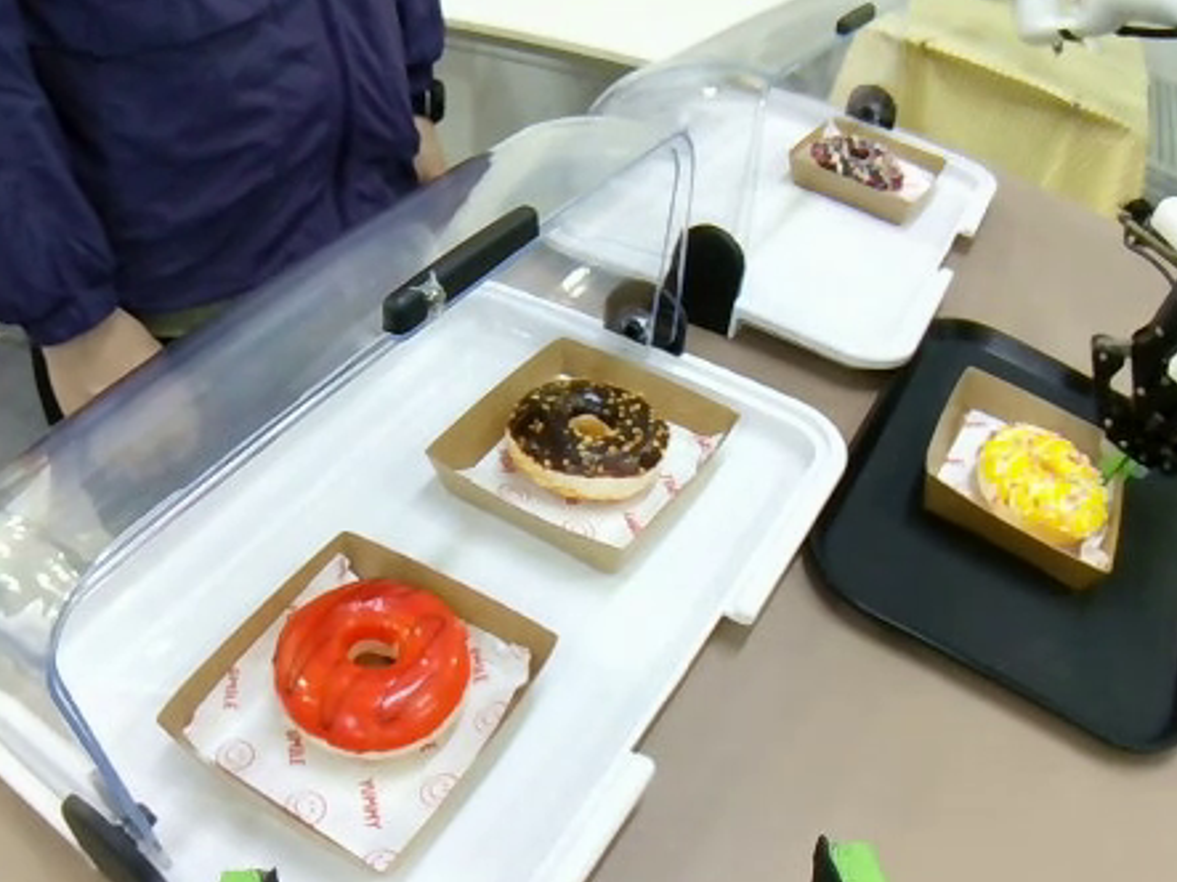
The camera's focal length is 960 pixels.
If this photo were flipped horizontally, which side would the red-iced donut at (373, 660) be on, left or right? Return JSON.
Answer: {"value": "right"}
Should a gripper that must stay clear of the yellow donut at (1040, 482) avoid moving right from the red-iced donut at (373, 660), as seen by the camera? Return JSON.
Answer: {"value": "yes"}
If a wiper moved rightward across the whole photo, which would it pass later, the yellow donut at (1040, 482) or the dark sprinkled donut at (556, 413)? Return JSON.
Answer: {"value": "the yellow donut"}
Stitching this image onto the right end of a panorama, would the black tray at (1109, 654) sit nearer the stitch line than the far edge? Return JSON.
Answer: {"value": "no"}
